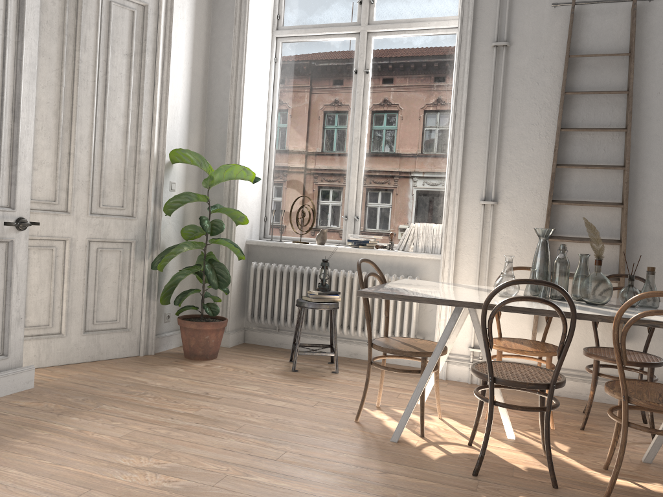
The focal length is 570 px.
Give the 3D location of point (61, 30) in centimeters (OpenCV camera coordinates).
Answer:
(-182, -151, 388)

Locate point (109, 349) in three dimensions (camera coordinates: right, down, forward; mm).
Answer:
(-1654, 714, 4282)

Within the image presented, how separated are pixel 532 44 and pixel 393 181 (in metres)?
1.53

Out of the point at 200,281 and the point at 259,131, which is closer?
the point at 200,281

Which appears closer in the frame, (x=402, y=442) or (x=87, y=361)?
(x=402, y=442)

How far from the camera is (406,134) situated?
499cm

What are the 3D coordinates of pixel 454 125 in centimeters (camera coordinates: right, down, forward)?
(93, -96, 434)

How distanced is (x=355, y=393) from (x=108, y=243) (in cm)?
211

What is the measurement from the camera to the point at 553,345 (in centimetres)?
357

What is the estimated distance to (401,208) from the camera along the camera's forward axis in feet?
16.4

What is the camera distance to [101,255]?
13.8ft

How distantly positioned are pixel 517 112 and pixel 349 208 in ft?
5.38

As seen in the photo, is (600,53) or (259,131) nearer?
(600,53)

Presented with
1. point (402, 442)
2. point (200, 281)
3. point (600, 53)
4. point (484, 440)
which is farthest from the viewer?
point (200, 281)

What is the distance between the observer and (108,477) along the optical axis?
235cm

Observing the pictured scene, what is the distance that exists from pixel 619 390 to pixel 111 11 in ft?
13.1

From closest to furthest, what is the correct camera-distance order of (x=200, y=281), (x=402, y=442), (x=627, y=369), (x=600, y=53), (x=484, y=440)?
(x=484, y=440) < (x=402, y=442) < (x=627, y=369) < (x=600, y=53) < (x=200, y=281)

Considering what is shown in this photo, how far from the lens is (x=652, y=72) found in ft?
12.8

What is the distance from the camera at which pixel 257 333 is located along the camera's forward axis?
17.1 ft

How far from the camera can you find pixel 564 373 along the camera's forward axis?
411 centimetres

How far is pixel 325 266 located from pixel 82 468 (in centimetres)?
241

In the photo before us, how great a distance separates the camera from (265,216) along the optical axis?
5418 millimetres

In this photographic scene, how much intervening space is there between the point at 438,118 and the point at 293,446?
3.15 metres
